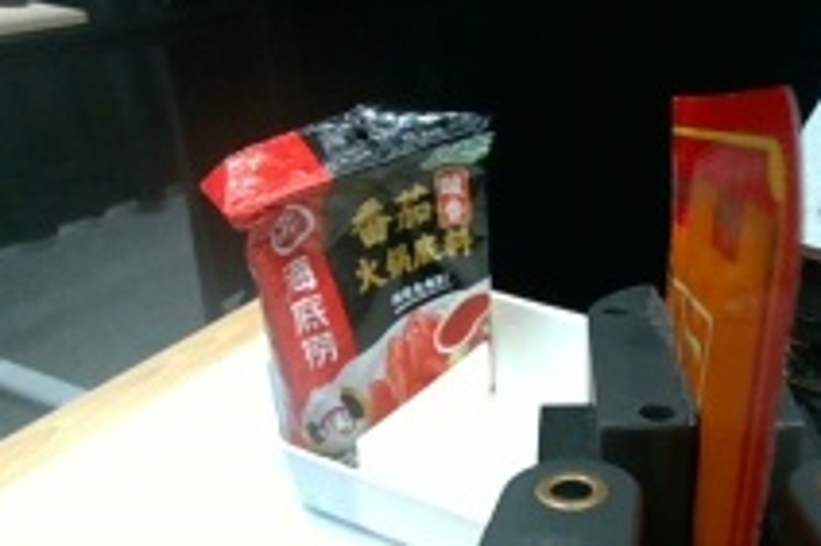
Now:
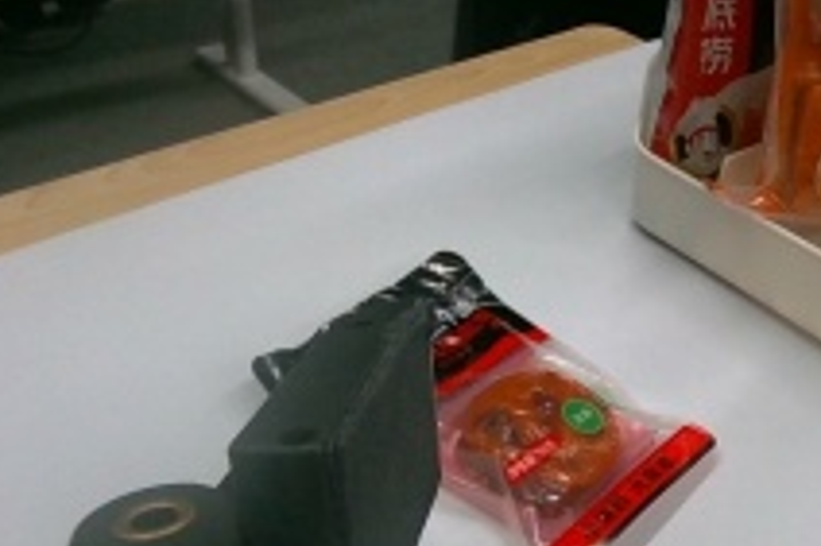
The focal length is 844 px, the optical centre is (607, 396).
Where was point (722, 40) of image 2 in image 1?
[321, 336]
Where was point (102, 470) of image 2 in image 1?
out of view
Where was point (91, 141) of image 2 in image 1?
out of view
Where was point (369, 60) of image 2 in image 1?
[126, 319]
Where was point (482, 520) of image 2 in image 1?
out of view
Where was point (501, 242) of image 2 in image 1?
out of view
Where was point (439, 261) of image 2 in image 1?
out of view
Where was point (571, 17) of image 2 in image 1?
hidden
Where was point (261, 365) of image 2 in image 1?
out of view
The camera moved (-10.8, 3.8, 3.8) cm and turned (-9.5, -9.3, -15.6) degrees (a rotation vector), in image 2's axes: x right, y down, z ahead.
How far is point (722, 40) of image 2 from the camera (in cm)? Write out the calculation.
In image 1: (321, 336)
Lens distortion: small
With the camera's turn undone = (321, 336) rotated by (9.5, 9.3, 15.6) degrees = (504, 142)
Disparity in x = 504 - 722 = -218 px
Pixels from centre = 504 - 607 = -103 px
Depth = (focal length × move right - pixels from centre × move ahead) / disparity = (844 × (-10.8) - (-103) × 3.8) / (-218) = (-9115.2 - (-391.4)) / (-218) = -8723.8 / (-218) = 40.0 cm
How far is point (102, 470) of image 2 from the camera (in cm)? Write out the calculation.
In image 1: out of view, so can't triangulate
Depth by eye ≈ 29.9 cm
